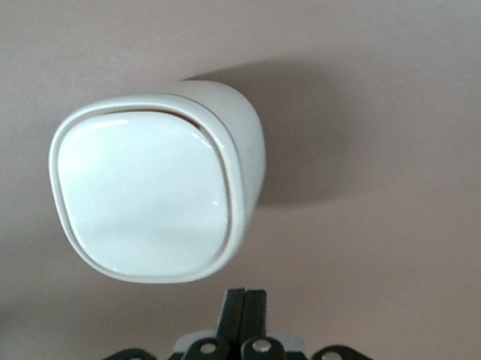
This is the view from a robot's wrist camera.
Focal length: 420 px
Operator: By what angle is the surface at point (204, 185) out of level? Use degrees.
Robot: 4
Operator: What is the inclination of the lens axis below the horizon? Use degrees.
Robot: 66
